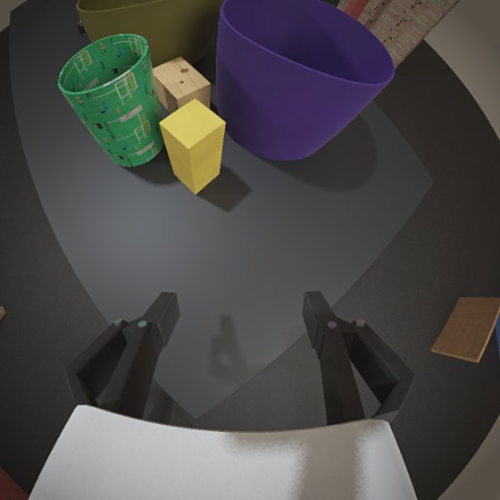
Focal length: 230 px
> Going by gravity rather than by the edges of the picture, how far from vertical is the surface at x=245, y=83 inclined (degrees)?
1
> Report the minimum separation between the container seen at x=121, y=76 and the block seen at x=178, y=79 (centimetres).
2
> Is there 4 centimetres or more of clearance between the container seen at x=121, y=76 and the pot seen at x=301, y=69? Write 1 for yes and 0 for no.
1
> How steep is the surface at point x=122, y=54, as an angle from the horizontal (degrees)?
90
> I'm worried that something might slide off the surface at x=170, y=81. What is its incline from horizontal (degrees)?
1
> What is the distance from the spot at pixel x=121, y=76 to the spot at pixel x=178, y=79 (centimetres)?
13
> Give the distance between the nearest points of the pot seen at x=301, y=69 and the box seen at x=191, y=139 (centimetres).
4
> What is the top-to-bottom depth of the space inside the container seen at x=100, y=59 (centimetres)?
13
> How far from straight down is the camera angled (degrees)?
12
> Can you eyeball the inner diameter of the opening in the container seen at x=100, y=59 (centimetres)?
8
